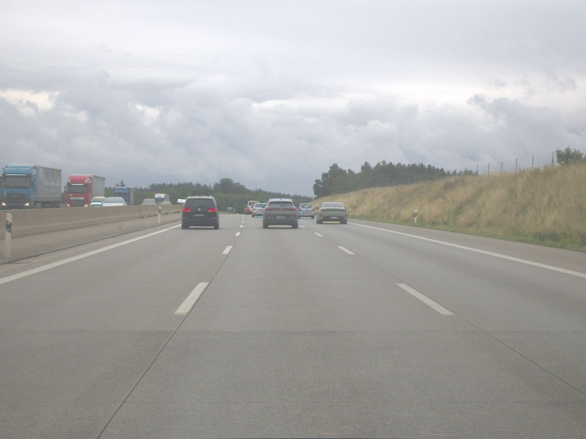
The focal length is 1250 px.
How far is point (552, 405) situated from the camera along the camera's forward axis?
9.34 metres

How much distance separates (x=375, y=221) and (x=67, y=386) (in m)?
69.5

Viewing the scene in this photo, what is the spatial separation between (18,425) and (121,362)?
3233mm

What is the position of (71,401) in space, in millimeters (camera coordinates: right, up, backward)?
(-1638, -1338, -9292)

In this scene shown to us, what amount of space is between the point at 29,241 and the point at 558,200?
33.9 m

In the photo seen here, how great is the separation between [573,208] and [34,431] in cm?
5298

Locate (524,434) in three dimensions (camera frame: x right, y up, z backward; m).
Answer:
(1.51, -1.39, -8.17)

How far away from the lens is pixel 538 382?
10.5m

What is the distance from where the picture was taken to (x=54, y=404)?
30.6 ft

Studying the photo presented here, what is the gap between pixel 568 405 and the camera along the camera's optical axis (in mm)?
9346

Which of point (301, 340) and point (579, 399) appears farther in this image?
point (301, 340)

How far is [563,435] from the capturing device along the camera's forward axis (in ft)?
27.2

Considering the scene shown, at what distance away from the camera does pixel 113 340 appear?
1336cm

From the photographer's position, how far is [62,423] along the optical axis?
8529 mm

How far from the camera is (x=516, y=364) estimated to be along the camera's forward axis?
1157 cm

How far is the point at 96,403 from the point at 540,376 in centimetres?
392

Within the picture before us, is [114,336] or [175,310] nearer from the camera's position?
[114,336]

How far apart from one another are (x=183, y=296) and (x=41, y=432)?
11125 millimetres

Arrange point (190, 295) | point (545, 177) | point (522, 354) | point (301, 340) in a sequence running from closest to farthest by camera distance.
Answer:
point (522, 354) < point (301, 340) < point (190, 295) < point (545, 177)

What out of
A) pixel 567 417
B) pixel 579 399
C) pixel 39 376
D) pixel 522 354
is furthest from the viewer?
pixel 522 354

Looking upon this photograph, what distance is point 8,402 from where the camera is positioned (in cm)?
921

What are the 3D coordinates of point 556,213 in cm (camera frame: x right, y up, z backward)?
(1275, 31, -6066)

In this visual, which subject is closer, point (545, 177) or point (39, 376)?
point (39, 376)
